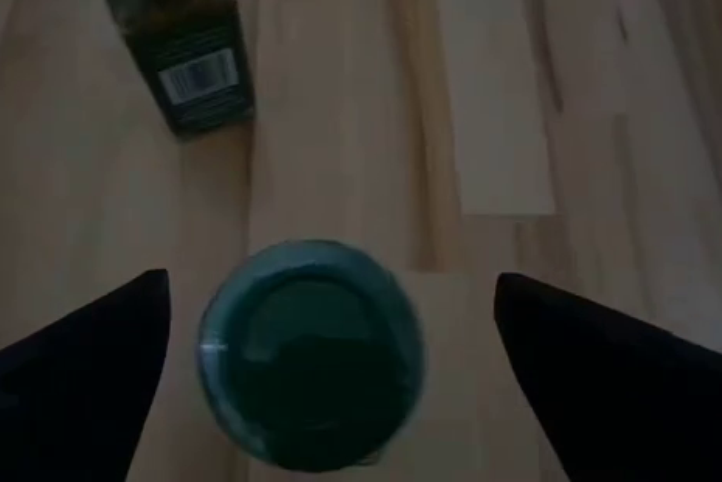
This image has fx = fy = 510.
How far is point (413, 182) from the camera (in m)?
0.23
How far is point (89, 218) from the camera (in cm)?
22.8
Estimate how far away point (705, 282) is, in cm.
20.6
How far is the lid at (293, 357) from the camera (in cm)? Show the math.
Actual size ≈ 4.3 cm
Edges: (201, 367), (421, 345)
Apparent size = √((421 − 201)² + (367 − 345)²) = 221 px
Distance = focal length × actual size / apparent size = 510 × 4.3 / 221 = 9.9 cm
